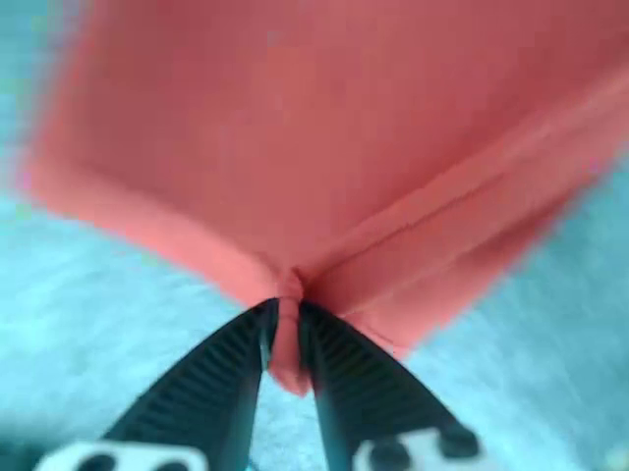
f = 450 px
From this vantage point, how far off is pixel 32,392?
The photo places pixel 32,392 at a depth of 16.3cm.
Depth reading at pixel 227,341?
Pixel 227,341 appears at a camera distance of 11.0cm.
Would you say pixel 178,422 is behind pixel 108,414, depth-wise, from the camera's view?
no
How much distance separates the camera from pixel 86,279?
Pixel 86,279 appears at a camera distance of 14.1cm.
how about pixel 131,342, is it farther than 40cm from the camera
no
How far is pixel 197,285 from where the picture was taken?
From the viewpoint of this photo, pixel 197,285 is 14.0cm away.
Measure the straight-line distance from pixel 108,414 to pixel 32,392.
Going straight from pixel 108,414 to pixel 32,392 covers 2.8cm.
